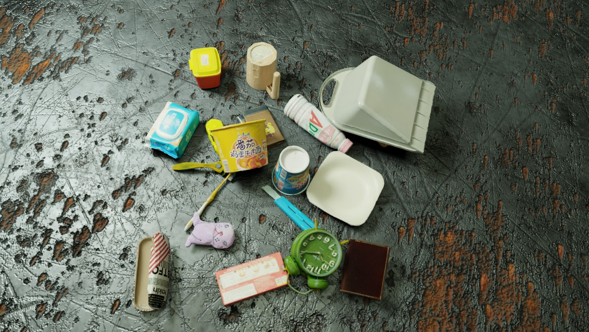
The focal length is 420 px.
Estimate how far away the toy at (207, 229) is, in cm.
97.1
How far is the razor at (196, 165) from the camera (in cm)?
104.4
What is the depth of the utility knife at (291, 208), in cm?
102.0
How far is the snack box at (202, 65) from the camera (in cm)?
113.1
